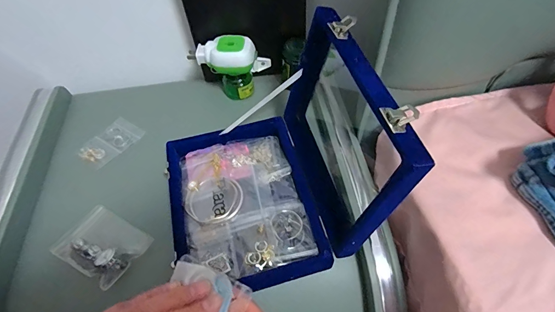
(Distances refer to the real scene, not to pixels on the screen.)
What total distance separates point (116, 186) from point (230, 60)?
0.228 m

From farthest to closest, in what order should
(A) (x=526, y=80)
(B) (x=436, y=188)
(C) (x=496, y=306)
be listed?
1. (A) (x=526, y=80)
2. (B) (x=436, y=188)
3. (C) (x=496, y=306)

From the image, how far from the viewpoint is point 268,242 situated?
1.143 feet

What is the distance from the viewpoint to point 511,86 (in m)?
0.371

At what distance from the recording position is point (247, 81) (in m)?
0.495

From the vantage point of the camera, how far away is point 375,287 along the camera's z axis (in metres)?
0.336

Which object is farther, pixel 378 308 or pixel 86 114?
pixel 86 114

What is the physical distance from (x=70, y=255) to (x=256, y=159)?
0.232 m

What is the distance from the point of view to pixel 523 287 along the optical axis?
0.789ft

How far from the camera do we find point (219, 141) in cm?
43.5

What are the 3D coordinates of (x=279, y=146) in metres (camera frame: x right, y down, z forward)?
(0.003, -0.012, 0.435)

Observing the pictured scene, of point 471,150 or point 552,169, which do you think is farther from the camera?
point 471,150

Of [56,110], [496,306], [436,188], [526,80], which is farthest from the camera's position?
[56,110]

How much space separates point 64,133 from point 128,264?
0.251 metres

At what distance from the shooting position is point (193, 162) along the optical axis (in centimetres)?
42.8

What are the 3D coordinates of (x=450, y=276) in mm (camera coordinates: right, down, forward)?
(143, 99, 261)

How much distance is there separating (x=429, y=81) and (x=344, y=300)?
0.274 m

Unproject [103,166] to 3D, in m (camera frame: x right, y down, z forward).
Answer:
(-0.224, 0.014, 0.442)

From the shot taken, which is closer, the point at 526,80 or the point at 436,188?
the point at 436,188

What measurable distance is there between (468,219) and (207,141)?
0.309 metres

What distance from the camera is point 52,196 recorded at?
0.431 m

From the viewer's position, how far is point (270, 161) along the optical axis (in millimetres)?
419

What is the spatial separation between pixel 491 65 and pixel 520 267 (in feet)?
0.657
